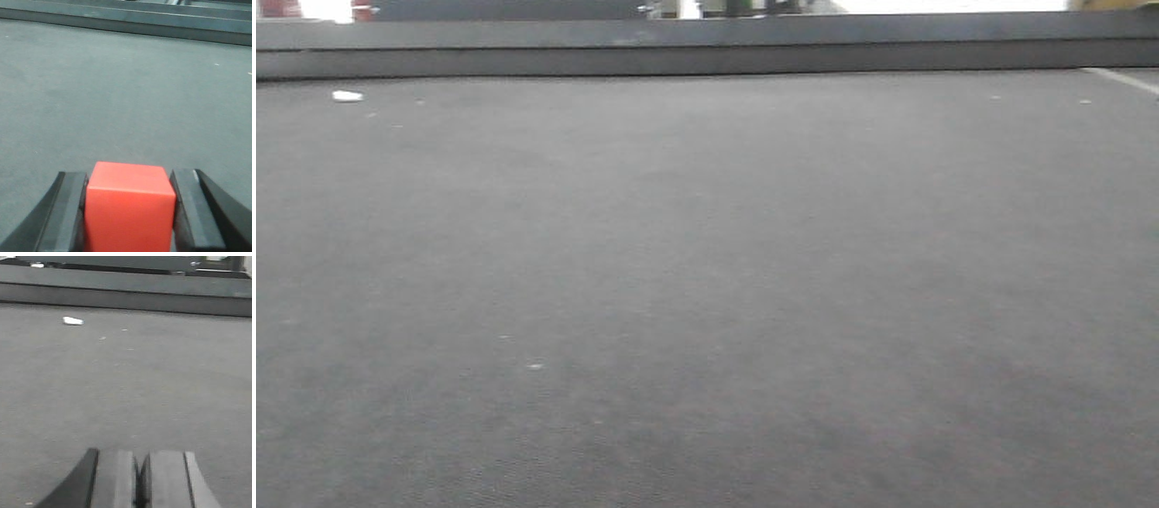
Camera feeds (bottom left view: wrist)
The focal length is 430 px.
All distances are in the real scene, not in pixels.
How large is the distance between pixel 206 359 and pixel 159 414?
0.23 metres

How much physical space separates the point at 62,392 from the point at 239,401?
221 mm

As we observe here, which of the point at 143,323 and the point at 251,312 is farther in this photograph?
the point at 251,312

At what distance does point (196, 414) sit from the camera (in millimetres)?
495

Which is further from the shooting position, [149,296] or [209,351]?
[149,296]

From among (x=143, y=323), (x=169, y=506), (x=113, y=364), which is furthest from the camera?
(x=143, y=323)

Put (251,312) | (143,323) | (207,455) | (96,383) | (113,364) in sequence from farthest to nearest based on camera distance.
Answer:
(251,312) → (143,323) → (113,364) → (96,383) → (207,455)

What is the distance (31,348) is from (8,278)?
1.191 feet

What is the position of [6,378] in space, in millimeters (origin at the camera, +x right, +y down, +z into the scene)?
(-158, -5, 570)

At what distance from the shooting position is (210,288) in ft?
3.13

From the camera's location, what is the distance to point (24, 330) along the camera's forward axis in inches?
31.24

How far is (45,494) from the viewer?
0.34 metres

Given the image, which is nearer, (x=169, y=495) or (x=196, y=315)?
(x=169, y=495)

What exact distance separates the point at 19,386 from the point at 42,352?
140 millimetres

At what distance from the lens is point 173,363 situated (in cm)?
66.0

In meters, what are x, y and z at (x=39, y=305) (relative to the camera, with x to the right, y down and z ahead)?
(-0.200, -0.178, 1.001)

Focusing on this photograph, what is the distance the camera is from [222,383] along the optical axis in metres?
0.59

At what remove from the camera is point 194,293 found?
0.96 meters

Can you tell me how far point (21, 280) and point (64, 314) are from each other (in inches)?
5.96

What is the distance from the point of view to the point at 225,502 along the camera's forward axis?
34.5 centimetres

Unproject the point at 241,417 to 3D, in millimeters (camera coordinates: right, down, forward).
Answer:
(133, 42, 493)

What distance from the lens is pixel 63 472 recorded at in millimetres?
371

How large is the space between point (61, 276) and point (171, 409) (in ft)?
1.89
